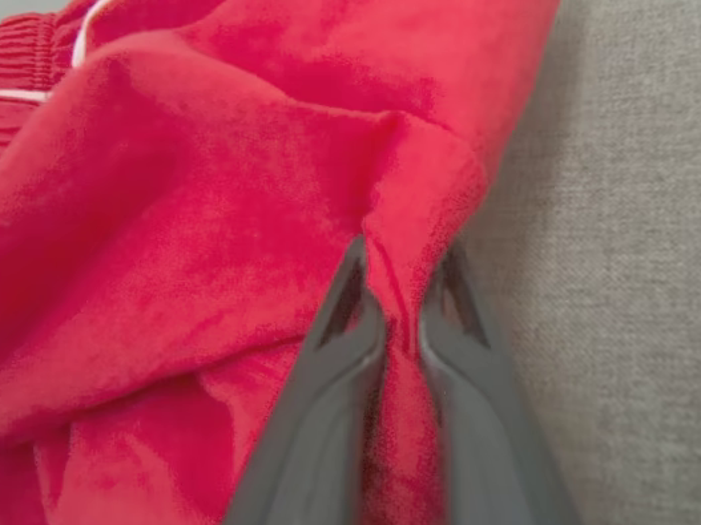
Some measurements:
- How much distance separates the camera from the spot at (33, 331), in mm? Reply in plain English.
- Close to 133 mm.
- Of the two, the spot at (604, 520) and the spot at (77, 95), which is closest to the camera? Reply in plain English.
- Pretty sure it's the spot at (604, 520).
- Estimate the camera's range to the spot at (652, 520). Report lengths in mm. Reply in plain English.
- I'd estimate 92 mm.
